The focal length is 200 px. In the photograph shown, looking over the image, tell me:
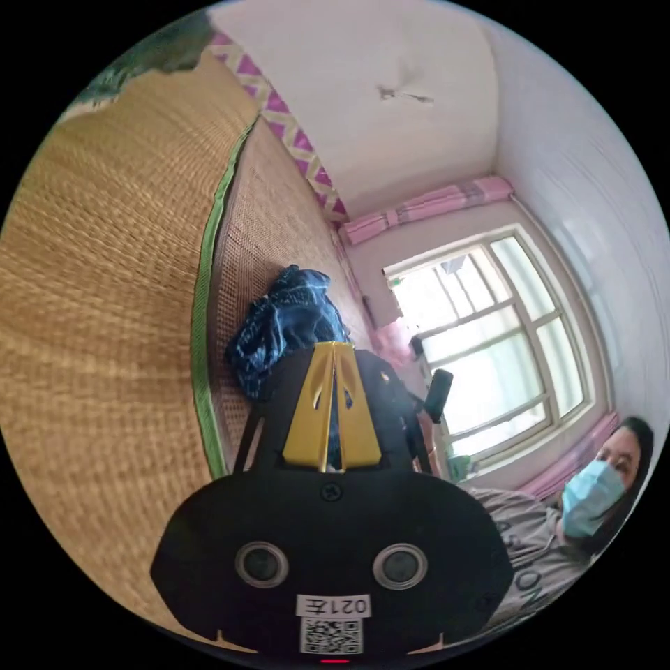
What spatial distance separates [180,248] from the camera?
142 mm

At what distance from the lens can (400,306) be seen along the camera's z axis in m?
1.711

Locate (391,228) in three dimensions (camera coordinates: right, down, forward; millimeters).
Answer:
(559, -1177, 1830)

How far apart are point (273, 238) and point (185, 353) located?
341 mm

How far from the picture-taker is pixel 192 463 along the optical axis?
10.1cm

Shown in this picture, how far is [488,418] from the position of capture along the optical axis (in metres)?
1.418

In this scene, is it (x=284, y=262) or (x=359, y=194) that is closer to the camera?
(x=284, y=262)

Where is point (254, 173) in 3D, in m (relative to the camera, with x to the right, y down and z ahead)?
(-0.218, -0.437, 0.375)

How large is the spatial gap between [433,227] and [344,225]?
0.923 meters

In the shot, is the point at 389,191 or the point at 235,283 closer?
the point at 235,283

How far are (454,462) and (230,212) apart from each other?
6.319 feet

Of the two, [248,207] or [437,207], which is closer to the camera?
[248,207]

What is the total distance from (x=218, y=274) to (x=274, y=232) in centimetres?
26.1

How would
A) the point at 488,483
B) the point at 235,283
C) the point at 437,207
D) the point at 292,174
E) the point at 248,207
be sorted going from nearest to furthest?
1. the point at 235,283
2. the point at 248,207
3. the point at 292,174
4. the point at 488,483
5. the point at 437,207

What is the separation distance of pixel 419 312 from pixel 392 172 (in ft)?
4.713

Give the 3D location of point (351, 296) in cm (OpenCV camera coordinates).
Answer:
(7.8, -25.5, 112.2)

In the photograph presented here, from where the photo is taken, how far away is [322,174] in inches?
55.13

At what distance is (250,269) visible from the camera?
0.261m

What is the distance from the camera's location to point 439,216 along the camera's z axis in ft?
5.501

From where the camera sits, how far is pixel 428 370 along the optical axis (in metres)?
1.600

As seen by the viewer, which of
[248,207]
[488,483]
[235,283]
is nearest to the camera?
[235,283]

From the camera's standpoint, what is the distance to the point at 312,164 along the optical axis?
4.211 feet

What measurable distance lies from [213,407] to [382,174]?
2203mm
